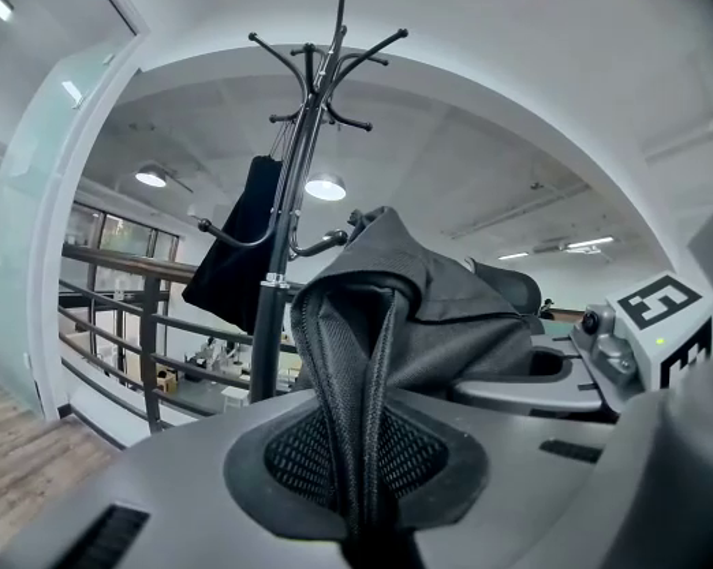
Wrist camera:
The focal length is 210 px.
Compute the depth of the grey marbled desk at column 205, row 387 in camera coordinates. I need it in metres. No grey marbled desk in view, so I can't say.
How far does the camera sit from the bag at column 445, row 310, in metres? 0.15 m from the camera.
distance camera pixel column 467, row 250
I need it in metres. About 5.90 m.
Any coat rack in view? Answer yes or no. yes
